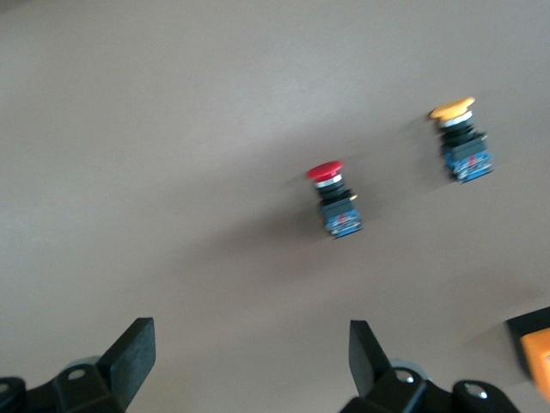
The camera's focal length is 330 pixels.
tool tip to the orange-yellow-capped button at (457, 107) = 30 centimetres
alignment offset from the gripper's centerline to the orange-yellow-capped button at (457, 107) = 19 centimetres to the right and 14 centimetres up
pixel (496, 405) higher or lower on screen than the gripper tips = lower
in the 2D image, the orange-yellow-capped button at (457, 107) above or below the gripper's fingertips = above
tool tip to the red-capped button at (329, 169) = 21 centimetres
